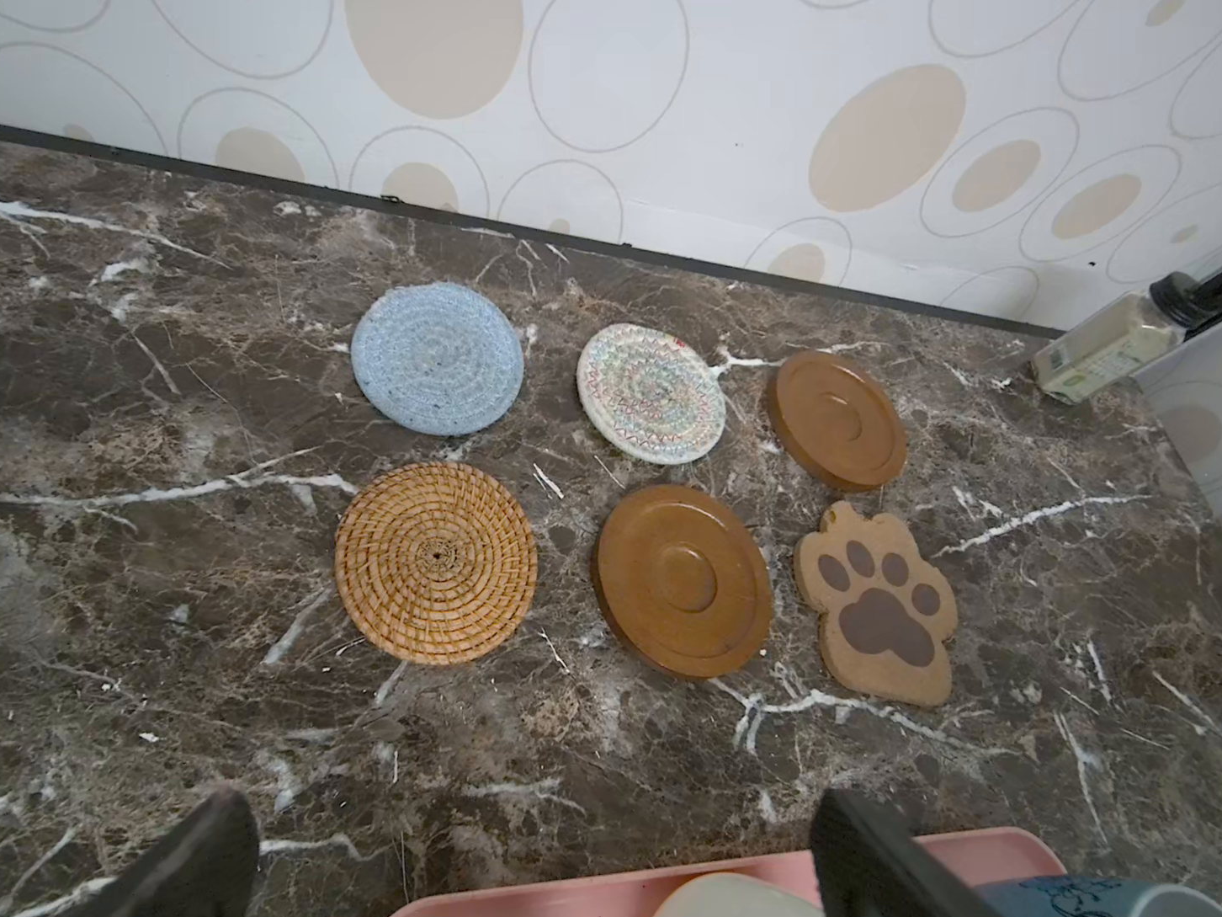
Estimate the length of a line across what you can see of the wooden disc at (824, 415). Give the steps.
Physical size ≈ 11.2 cm
Opposite edges: (770, 380), (903, 468)
Size in the image = sqrt((903 - 770)^2 + (468 - 380)^2) = 159 px
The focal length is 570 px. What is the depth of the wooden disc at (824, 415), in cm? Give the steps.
Depth = focal length * physical size / size in the image = 570 * 11.2 / 159 = 40.2 cm
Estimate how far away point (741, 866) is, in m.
0.271
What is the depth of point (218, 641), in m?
0.262
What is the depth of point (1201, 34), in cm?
37.6
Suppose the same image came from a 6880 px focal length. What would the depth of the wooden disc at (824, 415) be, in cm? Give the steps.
Depth = focal length * physical size / size in the image = 6880 * 11.2 / 159 = 484.6 cm
